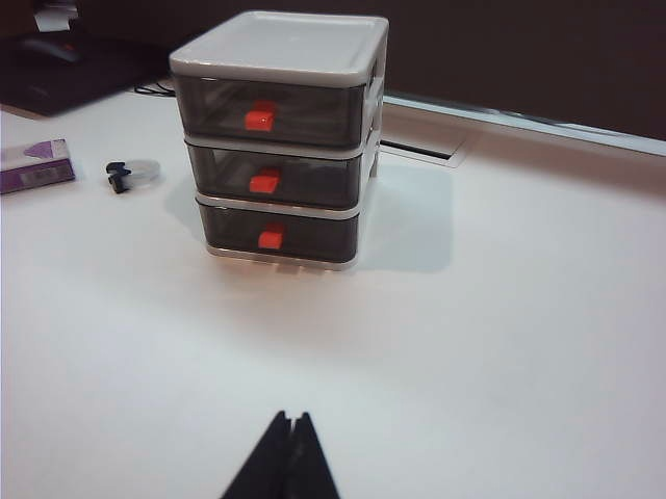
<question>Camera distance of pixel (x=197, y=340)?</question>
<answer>It's roughly 32.3 cm from the lens.</answer>
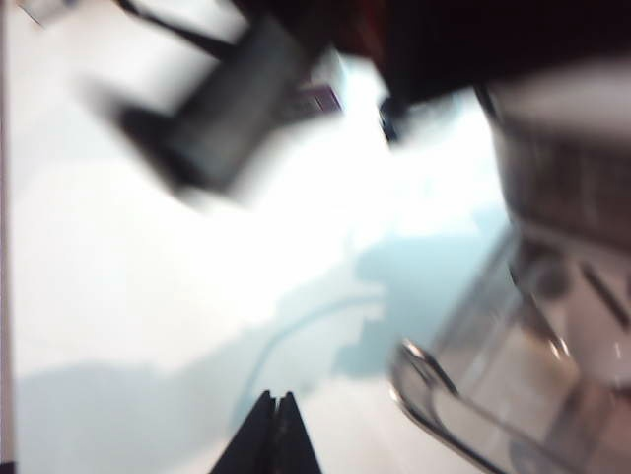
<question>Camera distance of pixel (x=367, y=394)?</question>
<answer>It's roughly 22.7 cm from the lens.</answer>
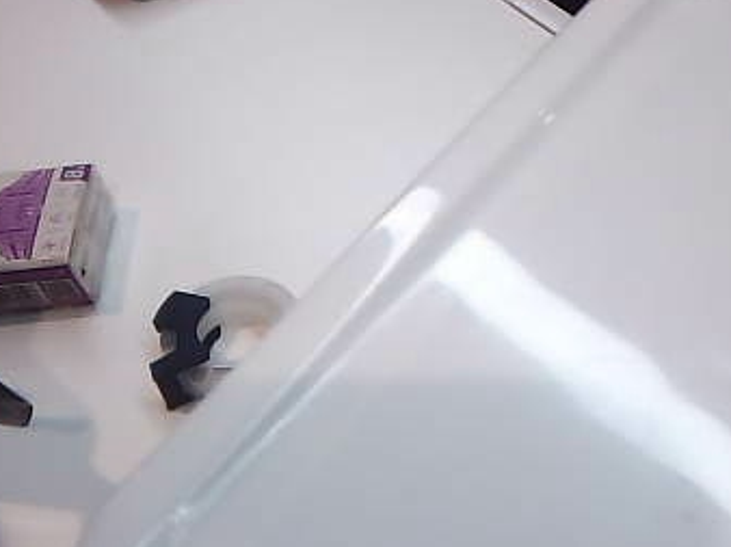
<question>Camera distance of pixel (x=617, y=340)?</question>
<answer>It's roughly 13.2 cm from the lens.</answer>
